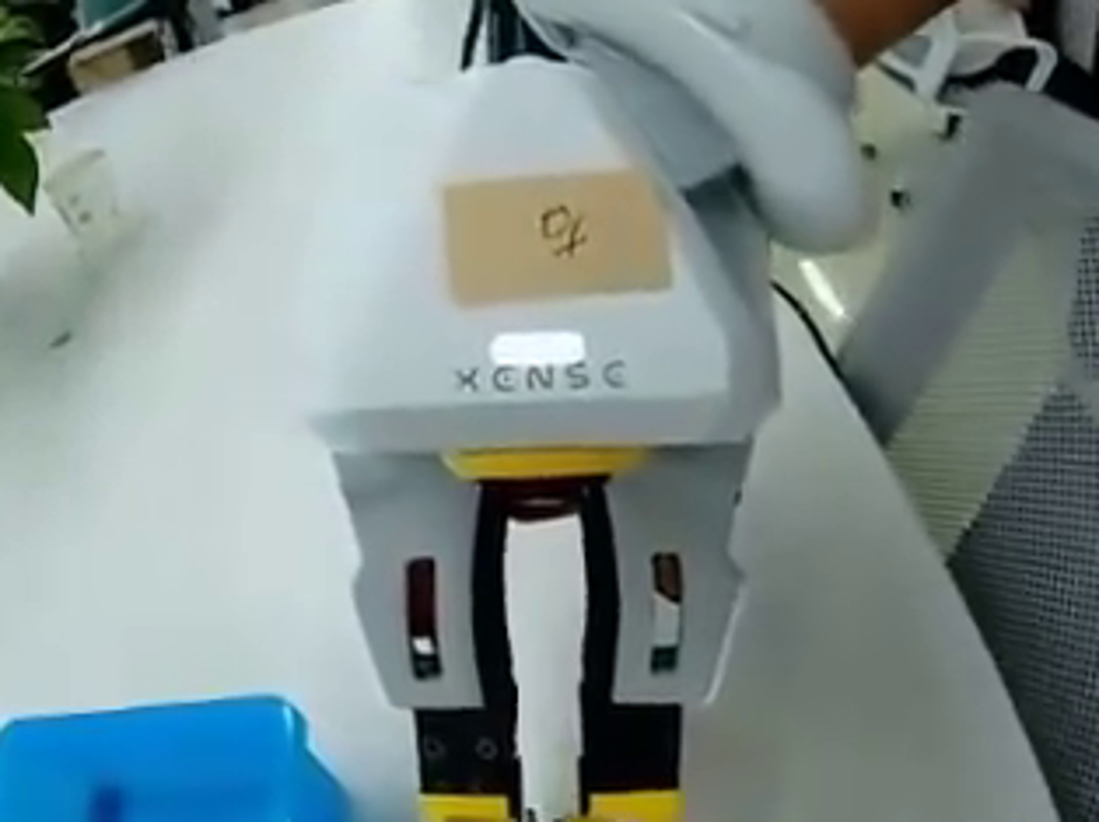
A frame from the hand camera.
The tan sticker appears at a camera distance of 3 in.
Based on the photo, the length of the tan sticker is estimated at 1 in.
